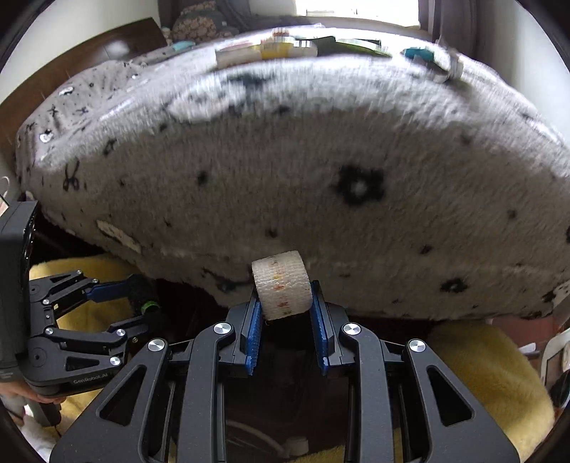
Not the pixel distance, the real one: how far is the white bandage roll at (281,287) from the spot at (144,297), in centimeters? Reply in plain English.
About 13.1 cm.
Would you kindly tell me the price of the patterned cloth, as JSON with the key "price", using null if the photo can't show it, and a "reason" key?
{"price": null, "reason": "The price of the cloth can't be told from the photo."}
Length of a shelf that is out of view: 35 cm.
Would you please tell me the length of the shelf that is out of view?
The shelf that is out of view is 35 cm long.
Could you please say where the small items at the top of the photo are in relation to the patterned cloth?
The small items are lying on top of the patterned cloth.
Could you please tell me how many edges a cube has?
Twelve edges
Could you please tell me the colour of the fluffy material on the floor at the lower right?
Yellow
